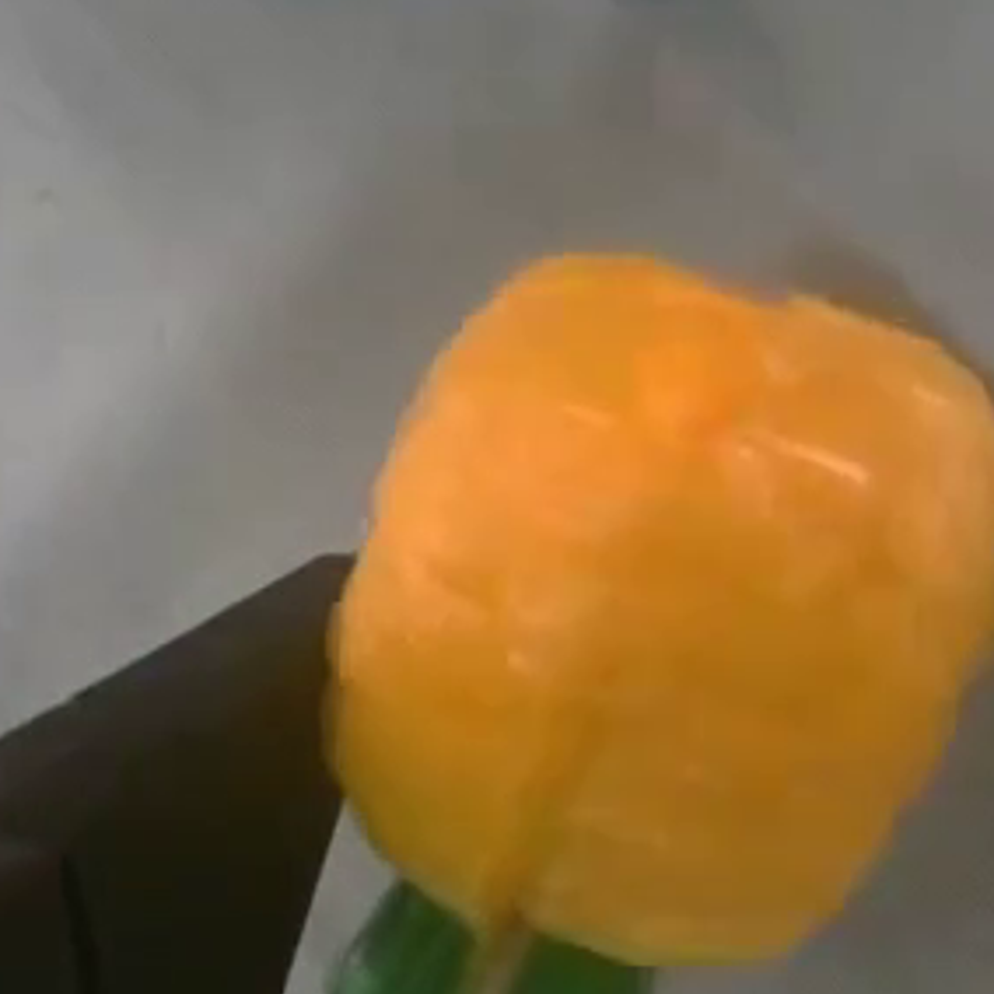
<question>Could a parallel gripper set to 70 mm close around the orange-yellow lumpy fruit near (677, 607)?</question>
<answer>Yes.</answer>
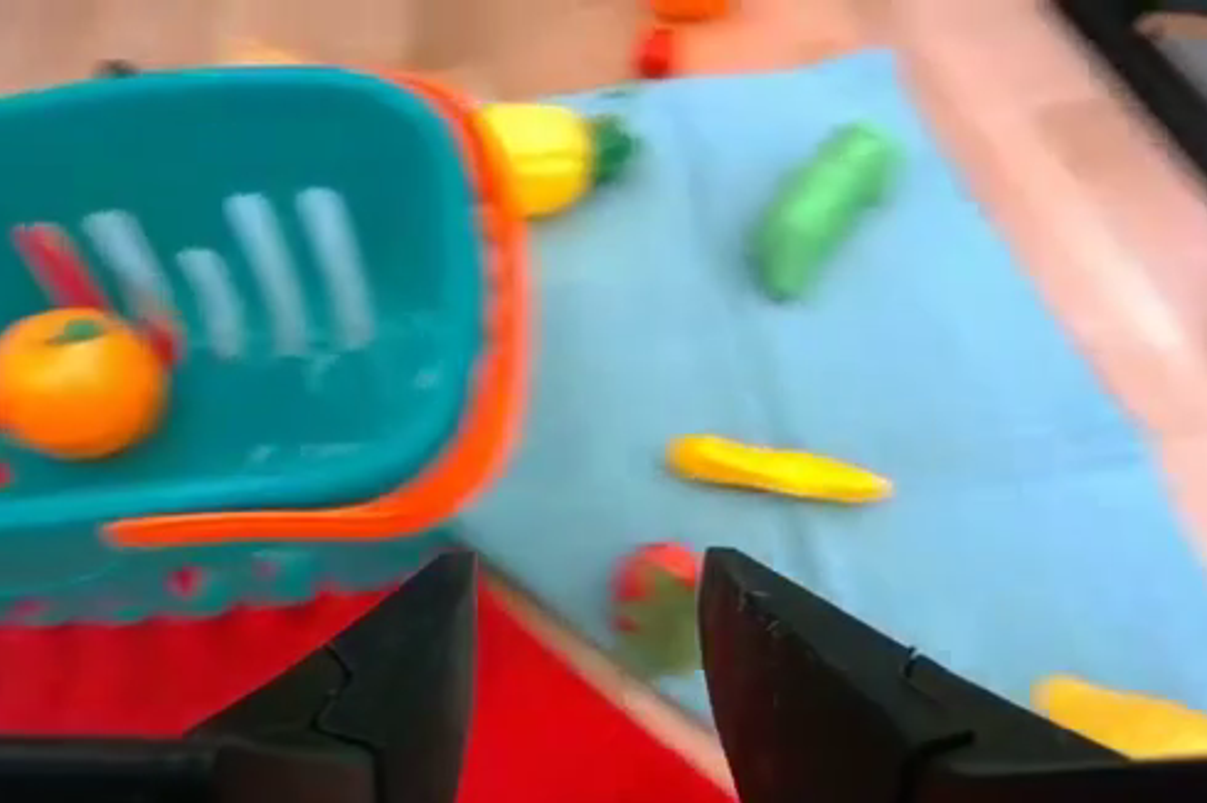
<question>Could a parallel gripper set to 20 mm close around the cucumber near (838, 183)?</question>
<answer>No.</answer>
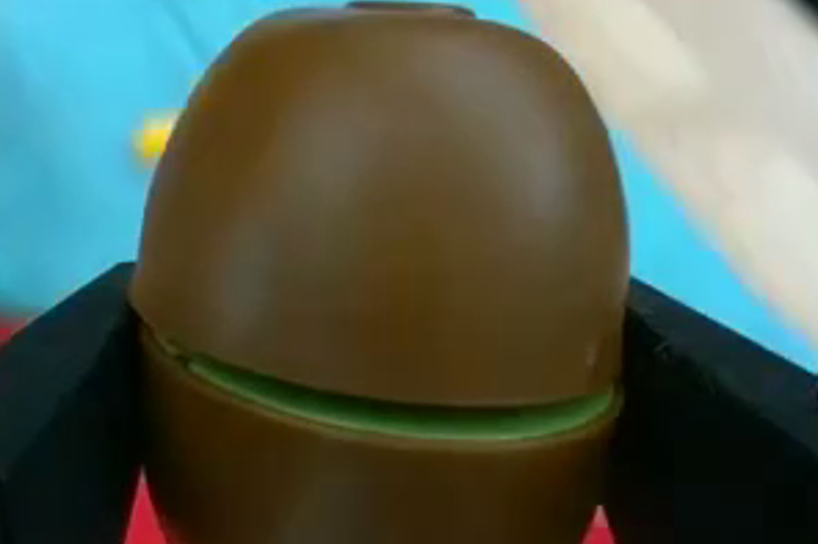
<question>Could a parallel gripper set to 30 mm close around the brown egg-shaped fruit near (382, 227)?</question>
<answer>No.</answer>
